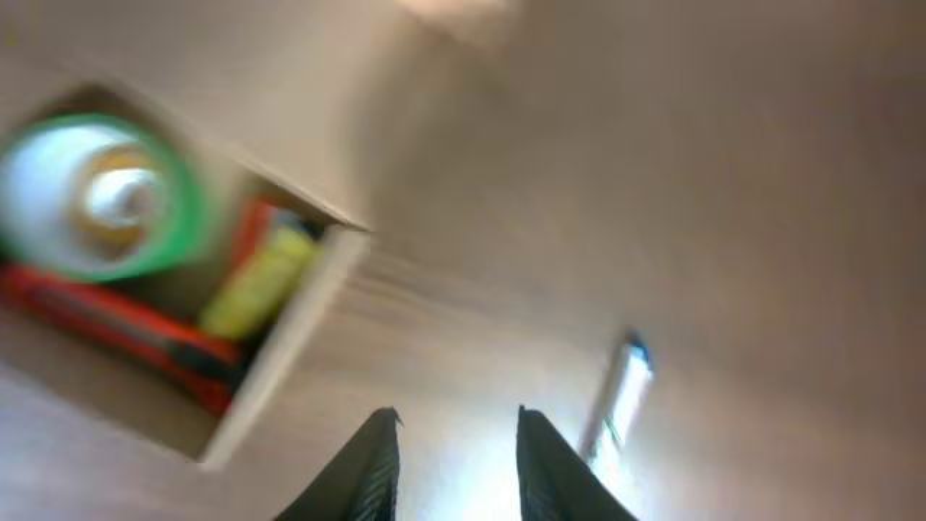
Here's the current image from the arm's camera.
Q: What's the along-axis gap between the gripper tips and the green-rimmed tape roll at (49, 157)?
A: 20.2 cm
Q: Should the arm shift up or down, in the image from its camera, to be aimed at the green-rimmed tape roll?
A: up
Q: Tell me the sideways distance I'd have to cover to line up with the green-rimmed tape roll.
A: left 24.3 cm
